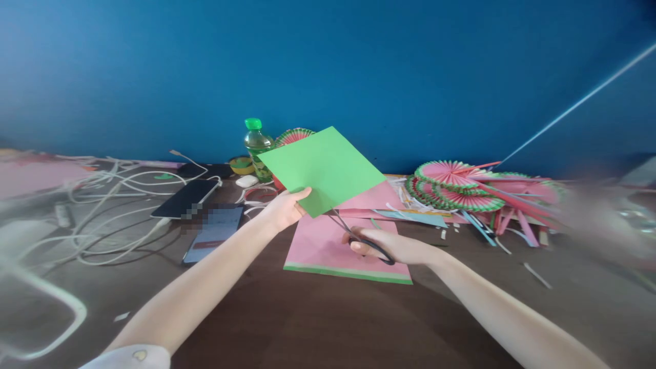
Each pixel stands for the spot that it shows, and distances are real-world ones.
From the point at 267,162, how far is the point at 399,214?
319 millimetres

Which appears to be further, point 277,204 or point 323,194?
point 323,194

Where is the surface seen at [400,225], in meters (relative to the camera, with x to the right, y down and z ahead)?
(0.171, 0.115, 0.358)

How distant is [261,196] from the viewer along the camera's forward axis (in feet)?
1.359

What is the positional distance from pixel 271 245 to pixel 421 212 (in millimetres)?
343

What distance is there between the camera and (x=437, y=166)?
42.9cm

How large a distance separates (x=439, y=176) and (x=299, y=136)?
36.0 cm

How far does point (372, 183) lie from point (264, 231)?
208mm

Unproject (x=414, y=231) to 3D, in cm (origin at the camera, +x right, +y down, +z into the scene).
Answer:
(19.8, 12.8, 34.9)

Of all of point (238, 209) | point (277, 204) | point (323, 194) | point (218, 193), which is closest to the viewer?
point (277, 204)

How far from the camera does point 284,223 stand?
253 millimetres

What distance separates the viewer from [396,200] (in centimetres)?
41.5

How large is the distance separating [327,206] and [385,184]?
25.0cm

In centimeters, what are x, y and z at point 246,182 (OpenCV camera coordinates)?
(-20.0, -1.2, 43.3)

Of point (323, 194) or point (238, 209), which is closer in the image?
point (323, 194)

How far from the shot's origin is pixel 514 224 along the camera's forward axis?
0.379 m

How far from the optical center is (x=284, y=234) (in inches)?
11.92

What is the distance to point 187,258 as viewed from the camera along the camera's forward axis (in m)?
0.277

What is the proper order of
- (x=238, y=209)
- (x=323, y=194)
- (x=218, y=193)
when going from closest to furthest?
(x=323, y=194), (x=238, y=209), (x=218, y=193)

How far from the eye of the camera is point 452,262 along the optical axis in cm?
20.7

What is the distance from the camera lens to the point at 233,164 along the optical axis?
0.442 meters

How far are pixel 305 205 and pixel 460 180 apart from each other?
1.175 feet
